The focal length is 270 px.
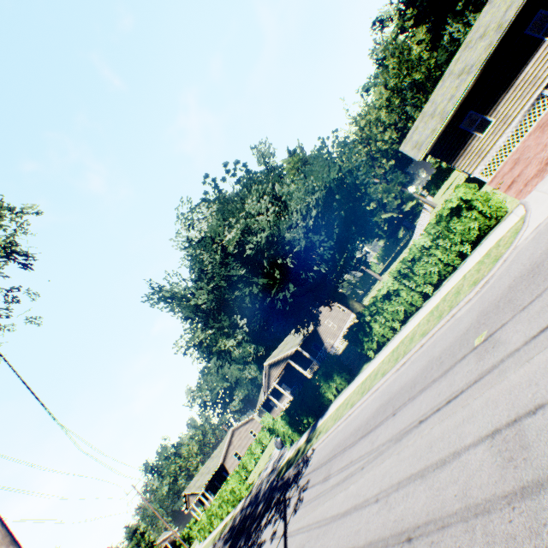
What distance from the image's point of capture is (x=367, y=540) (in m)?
5.89

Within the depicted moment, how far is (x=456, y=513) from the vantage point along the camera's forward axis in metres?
4.34

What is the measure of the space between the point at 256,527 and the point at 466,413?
16.2 metres

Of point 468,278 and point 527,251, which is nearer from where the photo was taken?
point 527,251

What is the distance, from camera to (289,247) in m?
12.7

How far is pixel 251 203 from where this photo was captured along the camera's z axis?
13.6m

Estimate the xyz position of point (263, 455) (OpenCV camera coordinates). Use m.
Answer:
(-1.52, 25.79, 38.84)

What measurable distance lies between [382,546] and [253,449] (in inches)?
1659

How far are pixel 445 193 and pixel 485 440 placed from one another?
44599 millimetres

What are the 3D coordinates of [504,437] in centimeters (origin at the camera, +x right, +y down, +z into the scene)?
(372, 263, 442)

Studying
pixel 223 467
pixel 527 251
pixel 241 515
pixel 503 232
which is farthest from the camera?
pixel 223 467

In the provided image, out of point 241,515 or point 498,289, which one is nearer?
point 498,289

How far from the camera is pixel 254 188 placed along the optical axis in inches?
550

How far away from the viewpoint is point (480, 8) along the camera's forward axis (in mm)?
38281

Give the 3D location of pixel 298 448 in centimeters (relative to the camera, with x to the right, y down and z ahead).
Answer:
(166, 1188, 1869)

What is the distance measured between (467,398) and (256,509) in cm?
1944

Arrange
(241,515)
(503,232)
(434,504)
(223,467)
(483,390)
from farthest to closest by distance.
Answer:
(223,467), (241,515), (503,232), (483,390), (434,504)

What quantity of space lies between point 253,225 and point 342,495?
1094 cm

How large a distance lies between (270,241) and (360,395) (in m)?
8.50

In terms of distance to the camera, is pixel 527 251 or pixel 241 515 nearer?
pixel 527 251

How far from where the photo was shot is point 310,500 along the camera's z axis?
34.7 feet

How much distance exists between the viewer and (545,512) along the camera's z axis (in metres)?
3.23

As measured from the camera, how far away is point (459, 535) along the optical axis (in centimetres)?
406
